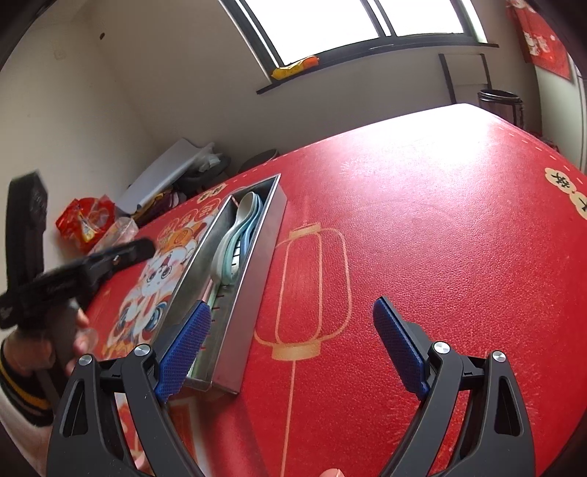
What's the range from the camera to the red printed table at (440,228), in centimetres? About 17.3 centimetres.
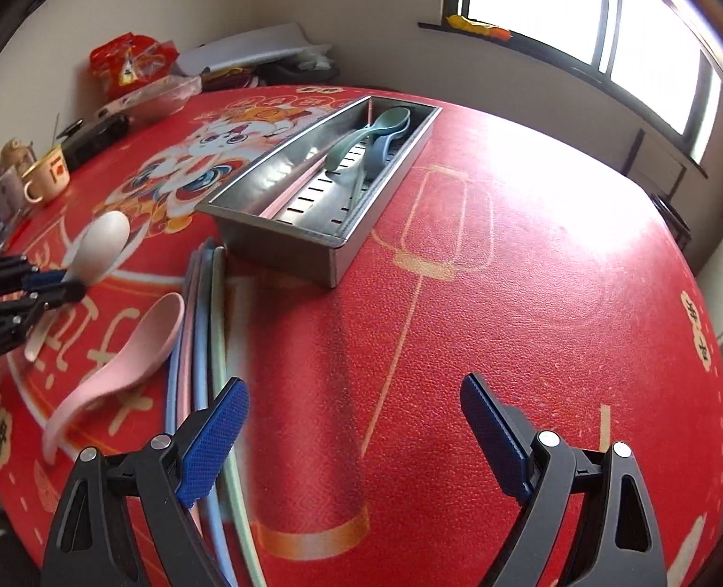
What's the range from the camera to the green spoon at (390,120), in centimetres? About 29.1 centimetres.
